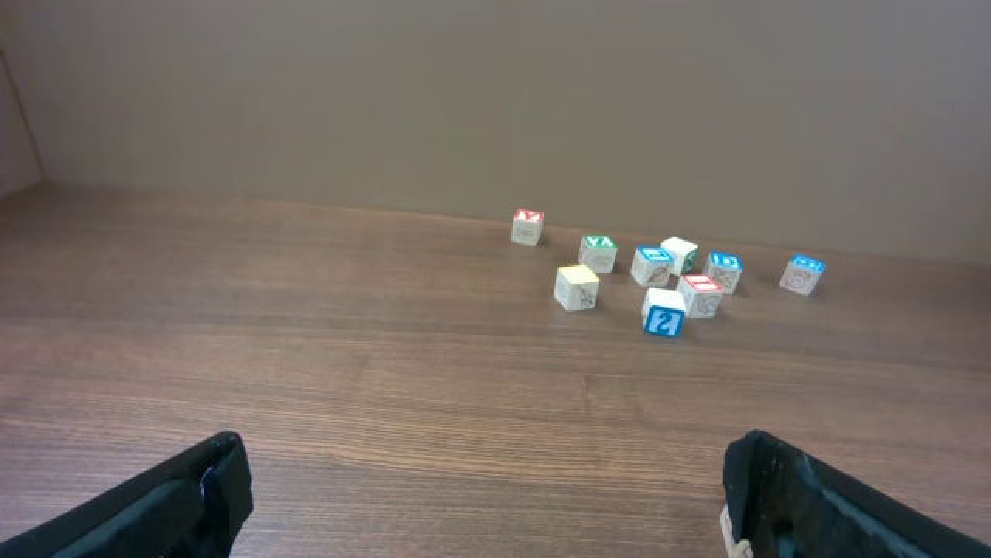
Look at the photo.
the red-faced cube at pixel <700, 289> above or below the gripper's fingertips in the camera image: Above
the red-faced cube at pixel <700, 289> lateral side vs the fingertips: Right
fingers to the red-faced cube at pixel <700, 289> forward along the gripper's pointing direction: 34.0 centimeters
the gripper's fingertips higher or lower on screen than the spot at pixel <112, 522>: Higher
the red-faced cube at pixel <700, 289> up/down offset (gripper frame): Down by 13.7 centimeters
